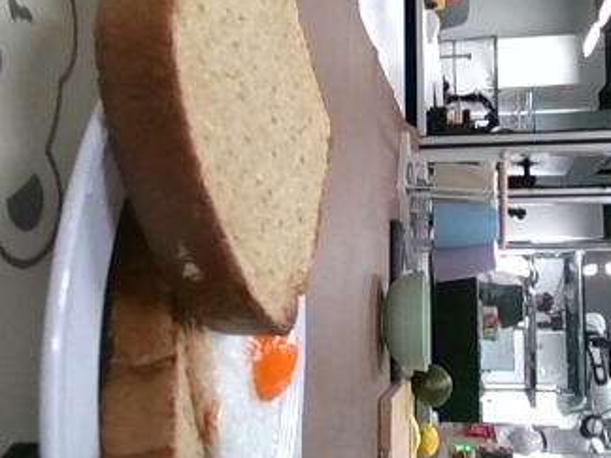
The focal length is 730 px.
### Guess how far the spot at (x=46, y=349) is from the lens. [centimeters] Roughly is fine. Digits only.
14

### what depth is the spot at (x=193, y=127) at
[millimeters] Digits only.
157

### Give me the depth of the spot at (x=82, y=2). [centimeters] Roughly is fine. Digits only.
22

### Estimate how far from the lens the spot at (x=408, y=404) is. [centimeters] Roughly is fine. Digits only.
111

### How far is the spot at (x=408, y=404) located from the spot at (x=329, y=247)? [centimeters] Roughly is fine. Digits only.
57

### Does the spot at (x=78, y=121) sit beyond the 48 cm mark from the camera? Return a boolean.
false

